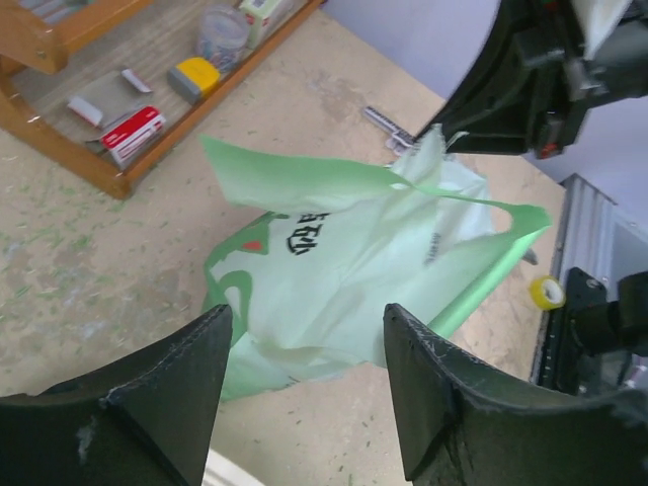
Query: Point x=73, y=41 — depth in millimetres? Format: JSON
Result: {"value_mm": 274}
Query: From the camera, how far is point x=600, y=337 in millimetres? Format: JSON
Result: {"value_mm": 509}
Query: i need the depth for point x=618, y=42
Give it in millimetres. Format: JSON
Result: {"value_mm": 200}
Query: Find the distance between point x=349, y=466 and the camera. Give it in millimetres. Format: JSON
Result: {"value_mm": 387}
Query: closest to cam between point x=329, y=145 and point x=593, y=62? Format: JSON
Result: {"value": "point x=593, y=62"}
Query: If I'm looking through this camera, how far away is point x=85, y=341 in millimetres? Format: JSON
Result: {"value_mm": 347}
